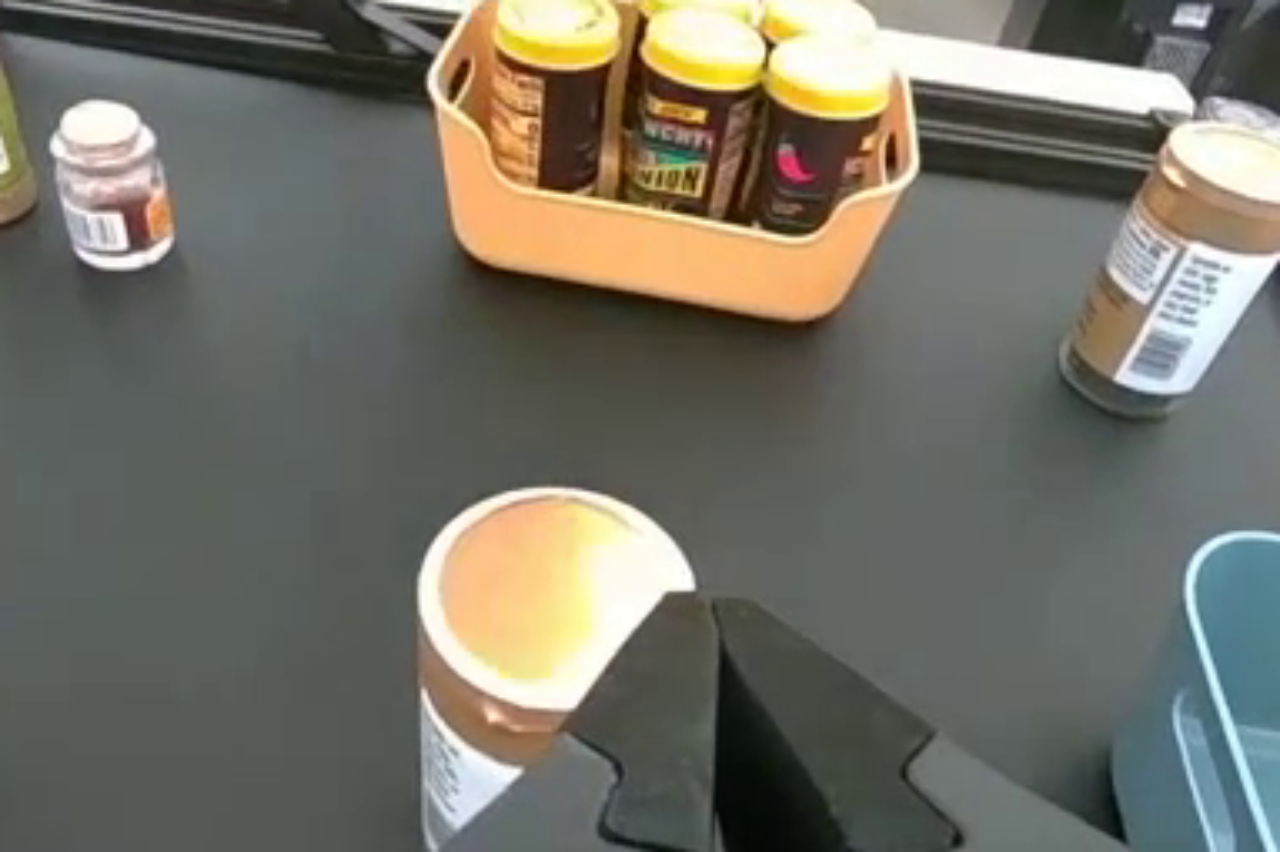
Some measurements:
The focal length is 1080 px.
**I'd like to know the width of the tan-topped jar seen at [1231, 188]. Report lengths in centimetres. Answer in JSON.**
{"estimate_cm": 5.7}

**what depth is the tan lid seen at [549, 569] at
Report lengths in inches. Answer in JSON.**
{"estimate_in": 9.0}

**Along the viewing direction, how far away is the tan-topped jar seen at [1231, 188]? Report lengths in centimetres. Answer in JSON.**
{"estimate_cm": 39.8}

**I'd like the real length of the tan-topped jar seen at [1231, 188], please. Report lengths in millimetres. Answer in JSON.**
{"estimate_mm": 122}

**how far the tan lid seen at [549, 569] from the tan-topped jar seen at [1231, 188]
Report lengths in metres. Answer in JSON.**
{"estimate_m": 0.322}

